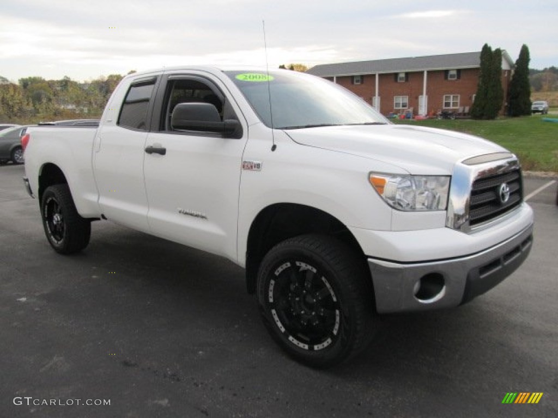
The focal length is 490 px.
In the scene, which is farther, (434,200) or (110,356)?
(110,356)

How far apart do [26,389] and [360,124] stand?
295 centimetres

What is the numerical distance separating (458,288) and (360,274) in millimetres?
549

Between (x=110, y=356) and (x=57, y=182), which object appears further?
(x=57, y=182)

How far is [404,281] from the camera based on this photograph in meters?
2.70

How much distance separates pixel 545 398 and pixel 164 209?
3021 mm

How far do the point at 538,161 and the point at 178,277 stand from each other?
11.6 metres

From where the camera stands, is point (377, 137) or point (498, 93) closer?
point (377, 137)

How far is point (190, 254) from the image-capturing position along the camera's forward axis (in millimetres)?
5859

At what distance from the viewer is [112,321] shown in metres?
3.97

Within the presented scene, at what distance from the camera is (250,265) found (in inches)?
142

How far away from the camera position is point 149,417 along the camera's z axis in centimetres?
273

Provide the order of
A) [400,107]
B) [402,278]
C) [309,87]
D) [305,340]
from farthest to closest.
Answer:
1. [400,107]
2. [309,87]
3. [305,340]
4. [402,278]

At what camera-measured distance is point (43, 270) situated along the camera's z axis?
5.31 metres

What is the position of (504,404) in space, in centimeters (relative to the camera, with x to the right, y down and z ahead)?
(127, 111, 280)

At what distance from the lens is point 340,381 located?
3.06 meters

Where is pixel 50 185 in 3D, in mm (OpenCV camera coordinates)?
(-2807, -291, 6070)

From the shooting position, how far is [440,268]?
8.87 ft

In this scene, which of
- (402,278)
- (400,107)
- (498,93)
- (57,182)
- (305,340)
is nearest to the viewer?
(402,278)

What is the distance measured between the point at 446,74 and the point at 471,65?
2.95m

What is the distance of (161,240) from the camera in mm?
6559

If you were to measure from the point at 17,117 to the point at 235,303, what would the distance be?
49398mm

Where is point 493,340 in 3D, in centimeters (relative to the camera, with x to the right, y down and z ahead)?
(154, 95, 354)
